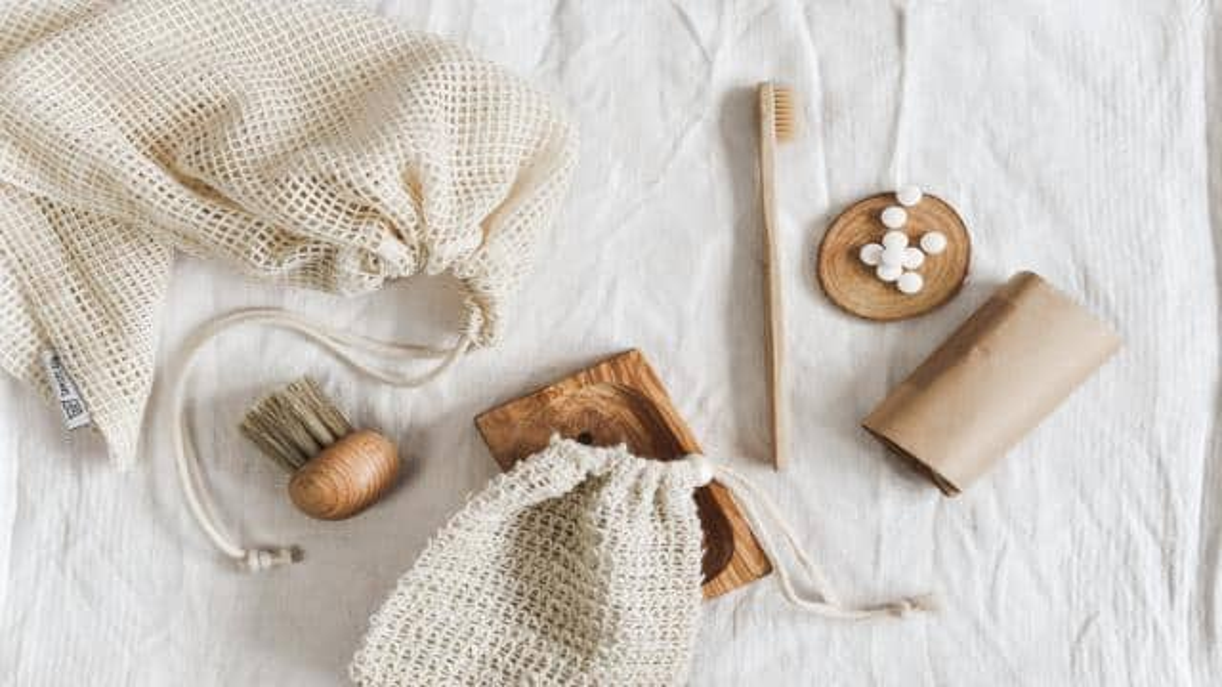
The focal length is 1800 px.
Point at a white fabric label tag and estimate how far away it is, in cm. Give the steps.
Position in the image: (65, 392)
Endpoints: (46, 352), (81, 426)
Apparent span = sqrt((81 - 46)**2 + (426 - 352)**2) = 82 px
Physical span ~ 4.1 cm
Distance from the camera = focal length * physical span / apparent span = 1800 * 4.1 / 82 = 90.0 cm
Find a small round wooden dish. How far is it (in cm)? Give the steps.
Position in the image: (862, 277)
Endpoints: (818, 273), (970, 245)
Apparent span = sqrt((970 - 818)**2 + (273 - 245)**2) = 155 px
Physical span ~ 7.7 cm
Distance from the camera = focal length * physical span / apparent span = 1800 * 7.7 / 155 = 89.4 cm
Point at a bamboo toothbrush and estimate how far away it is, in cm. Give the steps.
Position in the image: (774, 334)
Endpoints: (770, 83), (778, 468)
Apparent span = sqrt((778 - 770)**2 + (468 - 83)**2) = 385 px
Physical span ~ 19.1 cm
Distance from the camera = focal length * physical span / apparent span = 1800 * 19.1 / 385 = 89.3 cm
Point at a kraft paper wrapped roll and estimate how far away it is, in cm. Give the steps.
Position in the image: (991, 382)
Endpoints: (900, 455), (1081, 308)
Apparent span = sqrt((1081 - 900)**2 + (455 - 308)**2) = 233 px
Physical span ~ 11.0 cm
Distance from the camera = focal length * physical span / apparent span = 1800 * 11.0 / 233 = 85.0 cm
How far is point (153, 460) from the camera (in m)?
0.915
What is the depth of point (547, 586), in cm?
87.7
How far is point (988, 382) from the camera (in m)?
0.846
